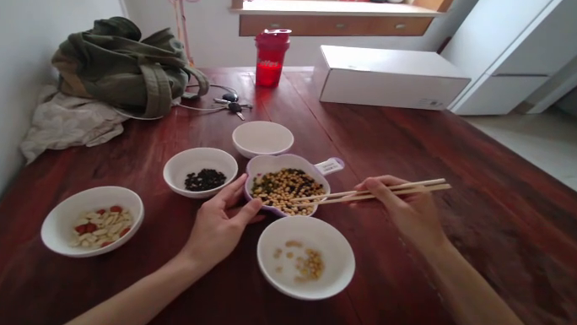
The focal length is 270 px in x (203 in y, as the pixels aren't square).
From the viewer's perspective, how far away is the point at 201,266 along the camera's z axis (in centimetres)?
32.7

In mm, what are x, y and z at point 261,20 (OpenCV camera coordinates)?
(-177, -1298, 1665)

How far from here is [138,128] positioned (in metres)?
0.549

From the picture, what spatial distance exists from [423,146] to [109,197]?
63.8 cm

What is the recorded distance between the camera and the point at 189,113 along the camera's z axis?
0.614 m

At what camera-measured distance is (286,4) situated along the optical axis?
1641 mm

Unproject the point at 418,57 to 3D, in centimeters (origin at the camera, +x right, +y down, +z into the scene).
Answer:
(37.6, -40.6, 78.4)

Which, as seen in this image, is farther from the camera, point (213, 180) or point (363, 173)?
point (363, 173)

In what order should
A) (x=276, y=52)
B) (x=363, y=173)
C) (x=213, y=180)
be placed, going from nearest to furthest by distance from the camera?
(x=213, y=180) → (x=363, y=173) → (x=276, y=52)

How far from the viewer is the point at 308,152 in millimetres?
569

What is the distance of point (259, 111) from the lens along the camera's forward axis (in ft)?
2.209

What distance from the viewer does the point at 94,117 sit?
47.6cm

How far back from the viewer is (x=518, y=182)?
606mm

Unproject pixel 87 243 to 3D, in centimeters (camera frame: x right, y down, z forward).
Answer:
(-27.1, 14.6, 35.3)

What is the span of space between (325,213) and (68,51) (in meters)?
0.661

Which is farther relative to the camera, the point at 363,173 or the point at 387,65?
the point at 387,65

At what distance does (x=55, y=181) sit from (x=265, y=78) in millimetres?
579

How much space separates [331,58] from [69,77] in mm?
632

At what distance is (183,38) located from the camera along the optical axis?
1.420 metres

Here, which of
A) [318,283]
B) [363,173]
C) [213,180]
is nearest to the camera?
[318,283]

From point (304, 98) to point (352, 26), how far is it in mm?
1669

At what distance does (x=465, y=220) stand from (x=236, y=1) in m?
1.793
